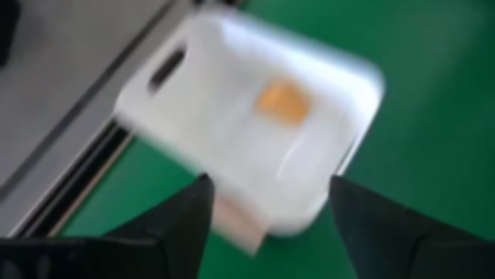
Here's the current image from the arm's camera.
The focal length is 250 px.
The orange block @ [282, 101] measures 5.2cm across.
